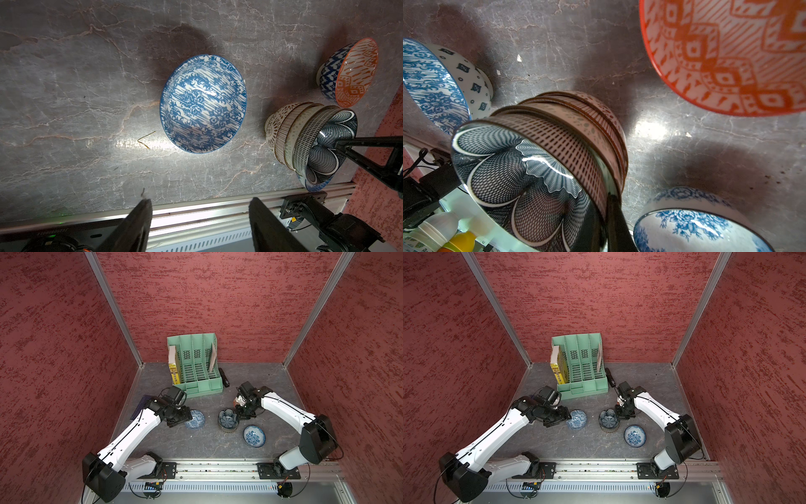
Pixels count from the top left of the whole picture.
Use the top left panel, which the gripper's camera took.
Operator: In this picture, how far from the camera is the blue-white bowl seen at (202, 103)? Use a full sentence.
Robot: In this image, the depth of the blue-white bowl seen at (202, 103) is roughly 8.9 inches.
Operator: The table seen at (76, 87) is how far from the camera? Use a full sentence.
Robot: The table seen at (76, 87) lies at roughly 6.8 inches from the camera.
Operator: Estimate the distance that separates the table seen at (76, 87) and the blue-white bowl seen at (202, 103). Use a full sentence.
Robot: The table seen at (76, 87) and the blue-white bowl seen at (202, 103) sit about 6.5 inches from each other.
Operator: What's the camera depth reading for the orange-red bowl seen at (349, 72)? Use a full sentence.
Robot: The orange-red bowl seen at (349, 72) lies at roughly 12.2 inches from the camera.
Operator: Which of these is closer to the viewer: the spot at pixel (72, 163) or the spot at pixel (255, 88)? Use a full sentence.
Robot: From the camera's viewpoint, the closer of the spot at pixel (72, 163) and the spot at pixel (255, 88) is the spot at pixel (72, 163).
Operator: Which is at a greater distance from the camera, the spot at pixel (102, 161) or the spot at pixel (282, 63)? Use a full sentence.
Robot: Of the pair the spot at pixel (102, 161) and the spot at pixel (282, 63), the one farther out is the spot at pixel (282, 63).
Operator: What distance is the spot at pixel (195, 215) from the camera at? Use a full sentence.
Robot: Looking through the camera, the spot at pixel (195, 215) is about 11.9 inches away.
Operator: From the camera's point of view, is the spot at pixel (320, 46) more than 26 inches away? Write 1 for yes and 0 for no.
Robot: 0
